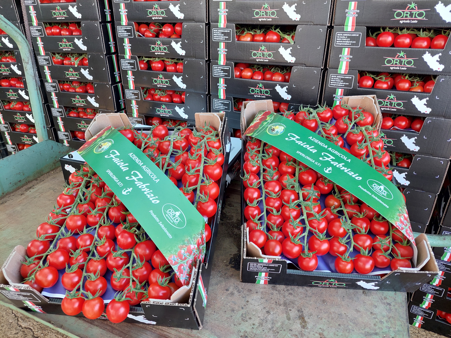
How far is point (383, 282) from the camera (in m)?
0.599
